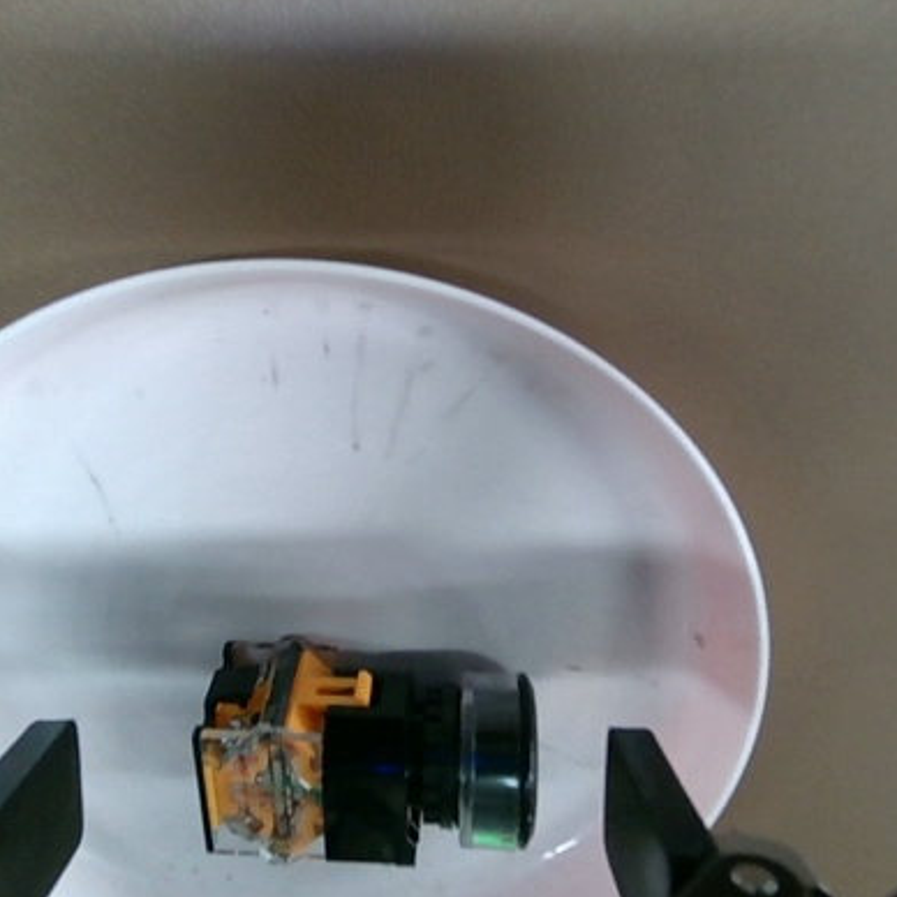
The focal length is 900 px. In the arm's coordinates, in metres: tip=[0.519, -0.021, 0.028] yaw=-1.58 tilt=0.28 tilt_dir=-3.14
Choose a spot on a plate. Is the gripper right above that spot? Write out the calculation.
Plate: at (190, 458)
Going straight down, the gripper lands at: (353, 710)
Error right in the image ~ -0.030 m
Error up in the image ~ 0.045 m
Image right, in the arm's axes = (cos(yaw), sin(yaw)) = (cos(-1.58), sin(-1.58)) = (-0.009, -1.000)
Image up, in the arm's axes = (-sin(yaw), cos(yaw)) = (1.000, -0.009)
Move = error right * image right + error up * image up = -0.030 * (-0.009, -1.000) + 0.045 * (1.000, -0.009) = (0.045, 0.030) m
New position = tip + move = (0.519, -0.021) + (0.045, 0.030) = (0.564, 0.009) m
Distance to move = sqrt(0.045**2 + 0.030**2) = 0.054 m
Lined up (within 0.02 m)? 0.054 >= 0.02, so no
